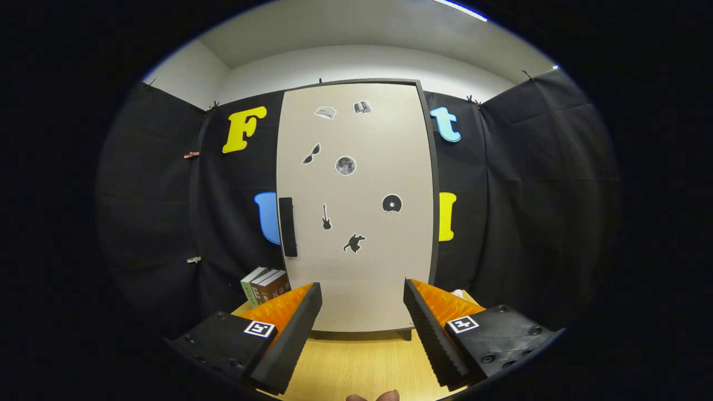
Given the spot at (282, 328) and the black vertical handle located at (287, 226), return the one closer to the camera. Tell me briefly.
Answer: The spot at (282, 328) is closer.
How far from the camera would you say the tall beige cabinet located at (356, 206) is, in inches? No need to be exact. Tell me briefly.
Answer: Its depth is about 13 inches.
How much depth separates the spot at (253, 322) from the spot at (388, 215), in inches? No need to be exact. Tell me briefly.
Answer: Depth difference is 10 inches.
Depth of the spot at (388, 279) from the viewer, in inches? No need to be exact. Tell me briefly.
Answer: Approximately 13 inches.
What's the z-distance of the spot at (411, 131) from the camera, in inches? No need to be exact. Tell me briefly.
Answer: The spot at (411, 131) sits about 12 inches away.
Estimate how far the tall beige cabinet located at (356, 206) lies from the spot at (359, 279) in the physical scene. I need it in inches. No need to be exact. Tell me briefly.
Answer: Approximately 6 inches.
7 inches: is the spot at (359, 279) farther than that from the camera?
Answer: Yes.
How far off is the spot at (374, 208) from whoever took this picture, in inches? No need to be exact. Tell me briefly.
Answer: 13 inches from the camera.
